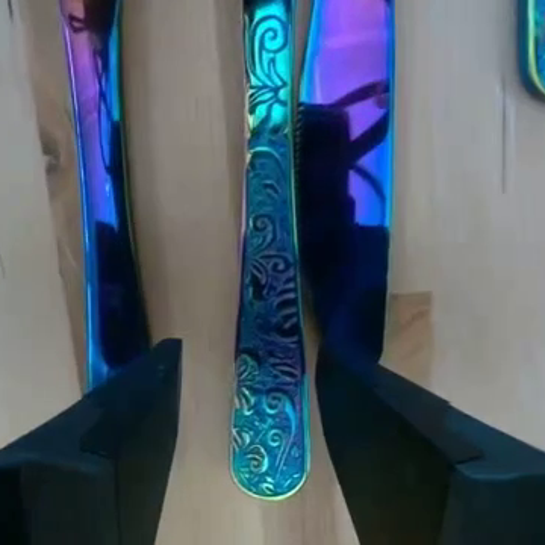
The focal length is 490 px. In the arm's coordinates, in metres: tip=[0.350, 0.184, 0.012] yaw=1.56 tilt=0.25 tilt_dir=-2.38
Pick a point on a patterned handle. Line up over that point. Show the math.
Patterned handle: pixel (265, 259)
Spot straight below the gripper: (250, 363)
Error right in the picture ≈ 0.003 m
Error up in the picture ≈ 0.023 m
Picture right, in the arm's axes = (cos(yaw), sin(yaw)) = (cos(1.56), sin(1.56)) = (0.011, 1.000)
Picture up, in the arm's axes = (-sin(yaw), cos(yaw)) = (-1.000, 0.011)
Move = error right × picture right + error up × picture up = 0.003 × (0.011, 1.000) + 0.023 × (-1.000, 0.011) = (-0.023, 0.003) m
Target = tip + move = (0.350, 0.184) + (-0.023, 0.003) = (0.327, 0.187) m
Distance to move = √((-0.023)² + 0.003²) = 0.023 m
Already lined up (within 0.02 m)? 0.023 ≥ 0.02, so no
